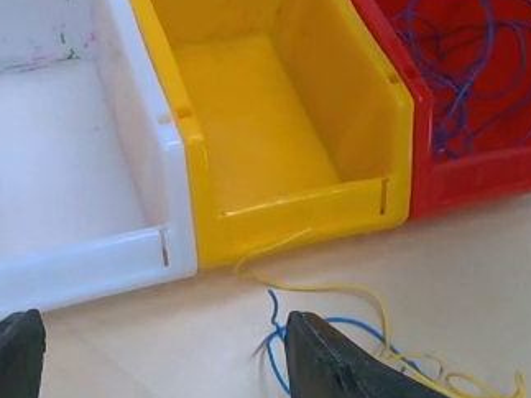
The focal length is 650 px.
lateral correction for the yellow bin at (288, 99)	right
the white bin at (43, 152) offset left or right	left 7.8 cm
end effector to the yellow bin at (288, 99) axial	25.4 cm
